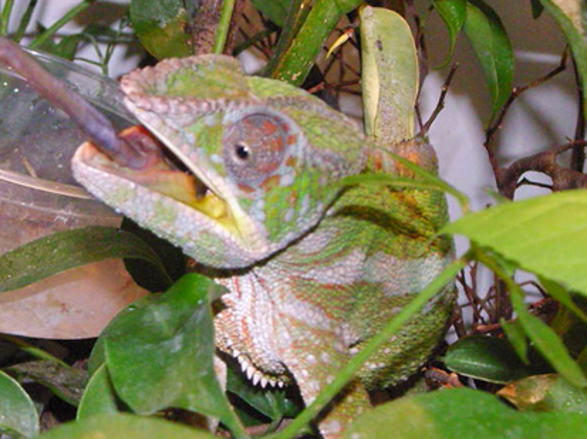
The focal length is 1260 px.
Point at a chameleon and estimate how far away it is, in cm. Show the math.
Pixel: (282, 223)
Edge pixels: (134, 73), (418, 365)
Span in pixels = sqrt((418 - 134)**2 + (365 - 73)**2) = 407 px
Physical span ~ 11.0 cm
Depth = focal length * physical span / span in pixels = 1260 * 11.0 / 407 = 34.1 cm
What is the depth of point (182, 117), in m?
0.315
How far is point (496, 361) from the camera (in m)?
0.375
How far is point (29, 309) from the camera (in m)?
0.386
